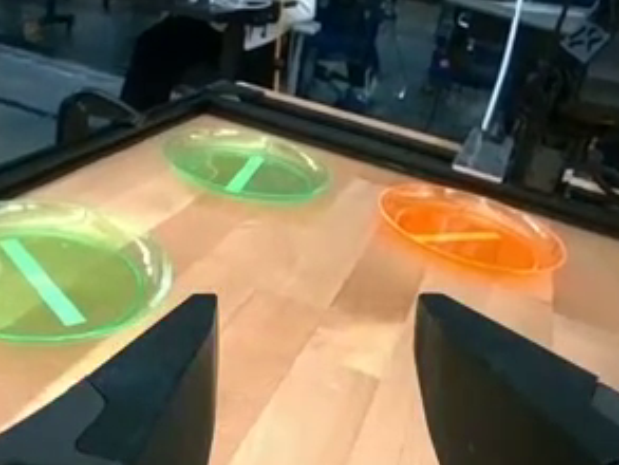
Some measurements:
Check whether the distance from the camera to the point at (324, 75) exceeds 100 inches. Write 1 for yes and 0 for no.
1

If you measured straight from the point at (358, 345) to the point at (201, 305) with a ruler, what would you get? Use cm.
32.8 centimeters.

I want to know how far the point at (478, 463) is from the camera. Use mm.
86 millimeters.

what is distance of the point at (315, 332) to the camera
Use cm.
42.1 centimeters.

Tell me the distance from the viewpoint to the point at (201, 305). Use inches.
3.9 inches.

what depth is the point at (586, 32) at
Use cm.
63.6 centimeters.

